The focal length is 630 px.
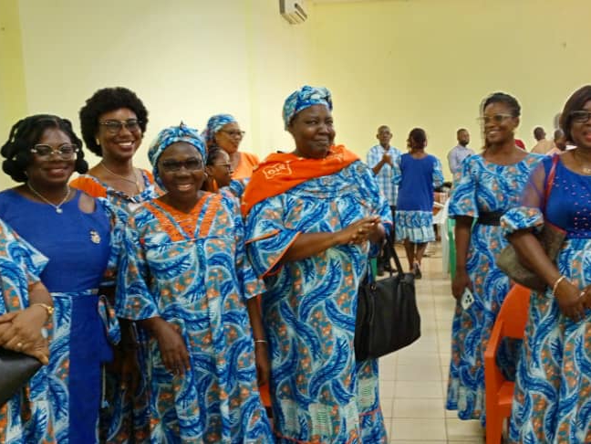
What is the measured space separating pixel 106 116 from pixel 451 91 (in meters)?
8.29

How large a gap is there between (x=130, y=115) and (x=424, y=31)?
8.26 metres

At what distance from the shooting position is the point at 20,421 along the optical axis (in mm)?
1792

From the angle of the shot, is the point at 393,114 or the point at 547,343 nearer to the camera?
the point at 547,343

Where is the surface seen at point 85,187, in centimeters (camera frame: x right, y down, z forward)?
(-80, -13, 248)

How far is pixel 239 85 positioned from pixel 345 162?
3817 millimetres

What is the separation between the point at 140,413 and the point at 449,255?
4837 millimetres

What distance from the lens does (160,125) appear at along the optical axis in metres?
4.17

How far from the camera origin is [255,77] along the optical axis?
256 inches

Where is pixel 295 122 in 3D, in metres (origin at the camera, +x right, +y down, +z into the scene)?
(0.00, -0.37, 2.34)

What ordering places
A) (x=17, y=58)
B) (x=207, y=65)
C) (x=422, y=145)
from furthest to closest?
1. (x=422, y=145)
2. (x=207, y=65)
3. (x=17, y=58)

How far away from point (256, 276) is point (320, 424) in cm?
60

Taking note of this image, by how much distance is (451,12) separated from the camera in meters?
9.83

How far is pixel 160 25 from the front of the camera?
166 inches

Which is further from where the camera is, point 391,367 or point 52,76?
point 391,367

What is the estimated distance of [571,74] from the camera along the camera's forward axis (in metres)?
9.55

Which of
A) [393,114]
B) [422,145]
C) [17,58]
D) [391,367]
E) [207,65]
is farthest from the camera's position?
[393,114]

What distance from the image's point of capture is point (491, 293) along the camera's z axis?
283 cm

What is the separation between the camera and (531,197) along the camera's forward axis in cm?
210

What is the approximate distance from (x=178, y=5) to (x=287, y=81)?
3.98m

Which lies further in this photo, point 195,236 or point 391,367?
point 391,367

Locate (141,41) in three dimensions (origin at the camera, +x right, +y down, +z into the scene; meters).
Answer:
(-0.93, -1.10, 3.94)

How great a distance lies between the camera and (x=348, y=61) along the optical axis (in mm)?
10283
